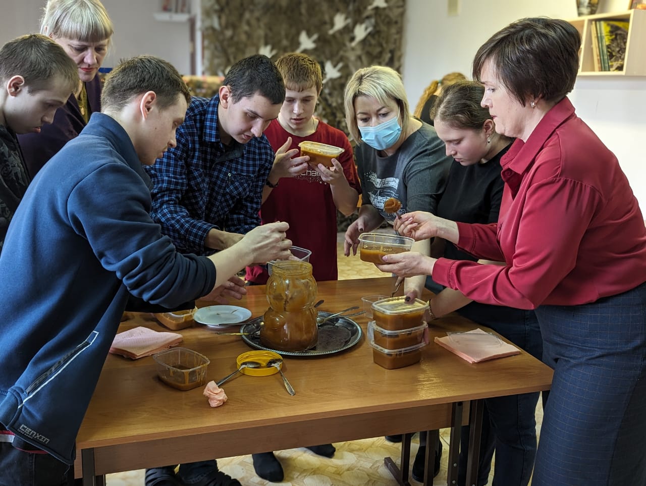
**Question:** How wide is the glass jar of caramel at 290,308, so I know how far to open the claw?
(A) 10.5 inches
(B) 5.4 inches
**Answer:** B

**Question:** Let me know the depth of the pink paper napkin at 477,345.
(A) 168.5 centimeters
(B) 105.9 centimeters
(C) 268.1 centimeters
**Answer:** C

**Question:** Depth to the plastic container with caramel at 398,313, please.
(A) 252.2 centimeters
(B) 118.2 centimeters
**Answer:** A

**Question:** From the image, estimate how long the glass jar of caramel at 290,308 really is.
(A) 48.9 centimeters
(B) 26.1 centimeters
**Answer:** B

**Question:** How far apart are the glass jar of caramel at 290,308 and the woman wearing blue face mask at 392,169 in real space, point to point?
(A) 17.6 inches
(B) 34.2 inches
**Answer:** B

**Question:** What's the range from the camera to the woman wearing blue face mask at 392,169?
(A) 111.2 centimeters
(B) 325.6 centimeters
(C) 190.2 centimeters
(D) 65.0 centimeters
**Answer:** B

